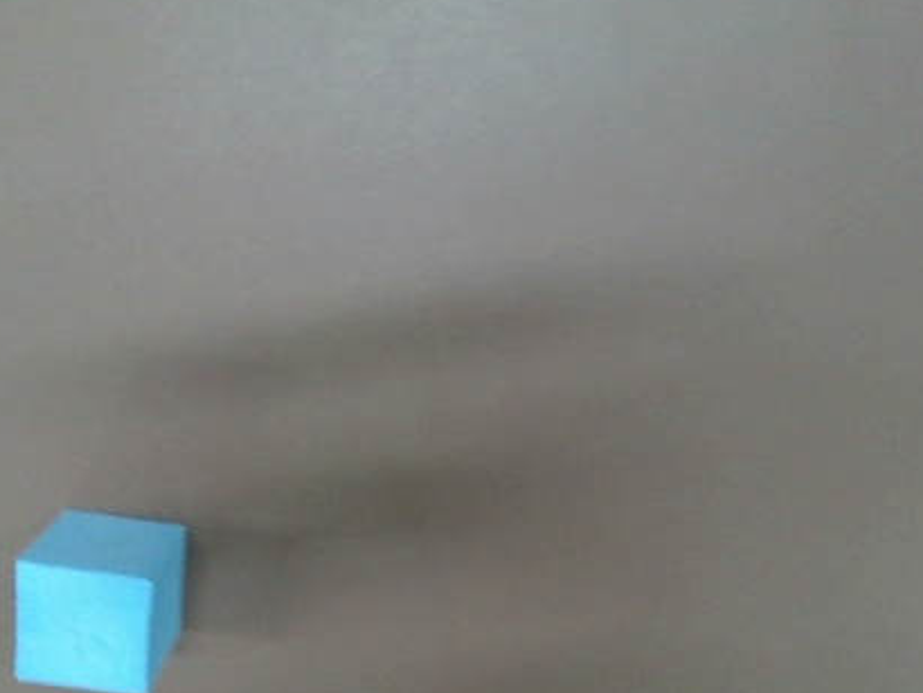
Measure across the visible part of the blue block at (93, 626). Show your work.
Physical span ≈ 8.4 cm
Edges: (86, 690), (108, 513)
Apparent span = √((108 - 86)² + (690 - 513)²) = 178 px
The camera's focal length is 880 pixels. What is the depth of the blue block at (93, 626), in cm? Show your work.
Distance = focal length × physical span / apparent span = 880 × 8.4 / 178 = 41.5 cm
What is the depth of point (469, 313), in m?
0.397
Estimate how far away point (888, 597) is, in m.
0.423
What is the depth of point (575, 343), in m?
0.398
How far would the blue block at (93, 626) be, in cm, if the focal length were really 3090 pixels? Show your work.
Distance = focal length × physical span / apparent span = 3090 × 8.4 / 178 = 145.8 cm
